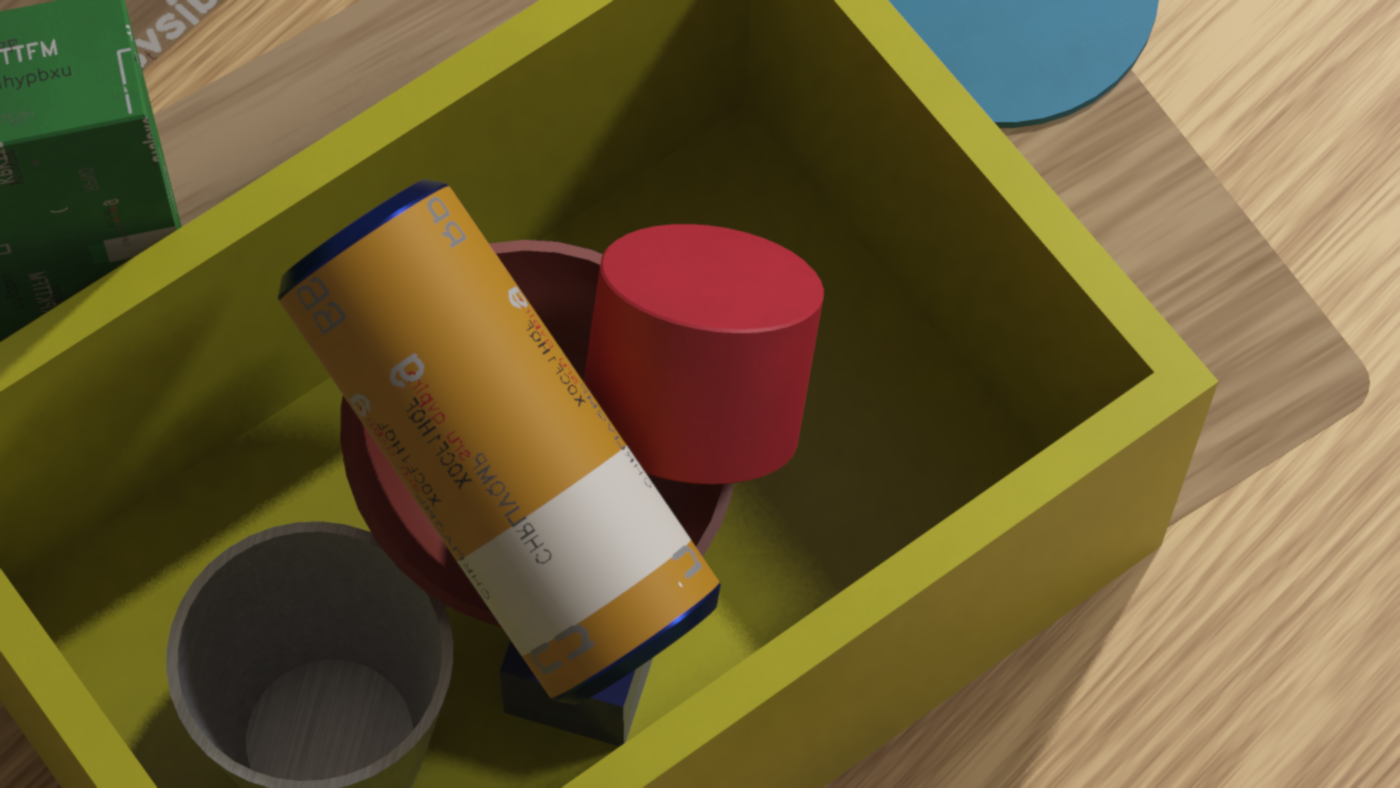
Query: What's the length of the vector from the can at column 499, row 441 to the cylinder at column 703, row 350?
a: 12 centimetres b: 25 centimetres c: 3 centimetres d: 6 centimetres
Result: d
Query: Checking: how far is the cup at column 310, row 661 from my camera right now?
a: 108 centimetres b: 72 centimetres c: 162 centimetres
Result: a
Query: From the cup at column 310, row 661, how far is point column 717, row 547?
a: 12 centimetres b: 97 centimetres c: 49 centimetres d: 24 centimetres
Result: a
Query: Of the can at column 499, row 441 and point column 77, row 596, which has the smaller depth?
a: point column 77, row 596 b: the can at column 499, row 441
Result: b
Query: What's the distance from my viewpoint to the cylinder at column 703, row 350?
a: 47 centimetres b: 97 centimetres c: 11 centimetres d: 23 centimetres
Result: b
Query: i need the depth for point column 136, row 623
a: 23 centimetres b: 50 centimetres c: 109 centimetres
Result: c
Query: Estimate the distance between the camera and point column 801, row 499.
a: 111 centimetres b: 27 centimetres c: 43 centimetres d: 69 centimetres
Result: a
